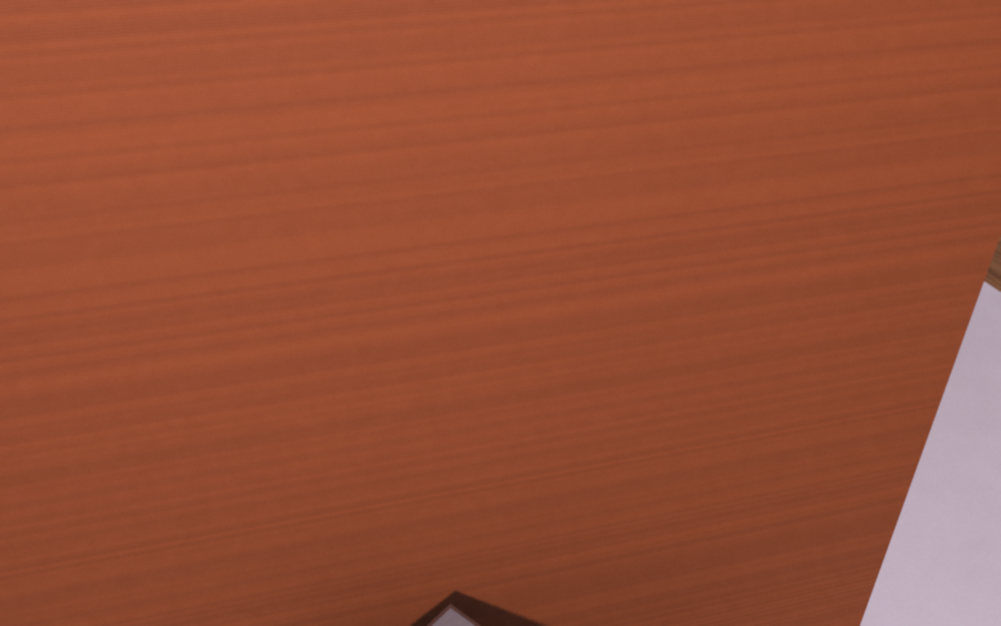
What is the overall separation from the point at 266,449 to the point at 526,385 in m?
0.04

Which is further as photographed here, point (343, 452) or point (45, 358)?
point (343, 452)

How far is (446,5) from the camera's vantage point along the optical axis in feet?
0.34

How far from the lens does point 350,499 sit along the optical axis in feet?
0.47

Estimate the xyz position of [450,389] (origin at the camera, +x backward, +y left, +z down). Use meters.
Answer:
(-0.135, 0.007, 0.011)

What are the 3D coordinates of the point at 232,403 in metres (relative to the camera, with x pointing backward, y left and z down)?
(-0.126, 0.037, 0.013)

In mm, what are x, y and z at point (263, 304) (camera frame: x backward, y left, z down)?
(-119, 31, -1)

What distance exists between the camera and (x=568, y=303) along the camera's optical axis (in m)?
0.13

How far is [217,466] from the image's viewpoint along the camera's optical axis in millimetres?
132

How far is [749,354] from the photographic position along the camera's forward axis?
0.480 feet

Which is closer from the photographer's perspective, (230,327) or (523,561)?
(230,327)

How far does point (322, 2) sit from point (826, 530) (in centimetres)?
13.8

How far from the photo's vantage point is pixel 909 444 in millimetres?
170

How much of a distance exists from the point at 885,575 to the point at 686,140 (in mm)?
145

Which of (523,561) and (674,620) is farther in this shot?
(674,620)

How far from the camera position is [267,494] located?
13.7 cm

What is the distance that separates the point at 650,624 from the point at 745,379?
61 millimetres

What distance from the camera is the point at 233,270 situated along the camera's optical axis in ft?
0.38

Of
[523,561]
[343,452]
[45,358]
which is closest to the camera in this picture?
[45,358]

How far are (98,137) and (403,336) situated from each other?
47 mm

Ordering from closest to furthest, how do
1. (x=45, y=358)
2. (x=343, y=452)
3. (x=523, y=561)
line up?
(x=45, y=358)
(x=343, y=452)
(x=523, y=561)

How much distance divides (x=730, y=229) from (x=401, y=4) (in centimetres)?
5.8

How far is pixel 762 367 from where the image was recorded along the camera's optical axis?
0.15m
